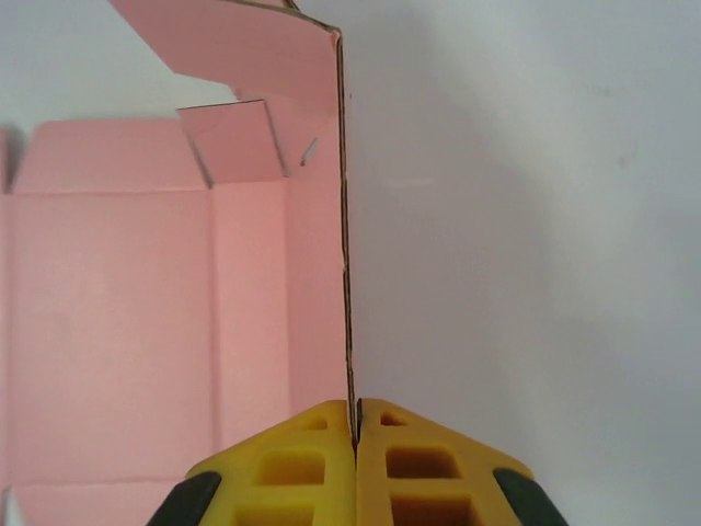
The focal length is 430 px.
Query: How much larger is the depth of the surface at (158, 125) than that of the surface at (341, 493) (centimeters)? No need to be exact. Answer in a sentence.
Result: From the camera, the surface at (158, 125) is more distant than the surface at (341, 493) by 15 cm.
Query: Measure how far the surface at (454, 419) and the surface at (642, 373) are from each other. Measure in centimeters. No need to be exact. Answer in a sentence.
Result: The surface at (454, 419) and the surface at (642, 373) are 10 cm apart.
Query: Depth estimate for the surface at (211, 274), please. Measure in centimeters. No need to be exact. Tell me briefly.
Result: The depth at the surface at (211, 274) is 20 cm.
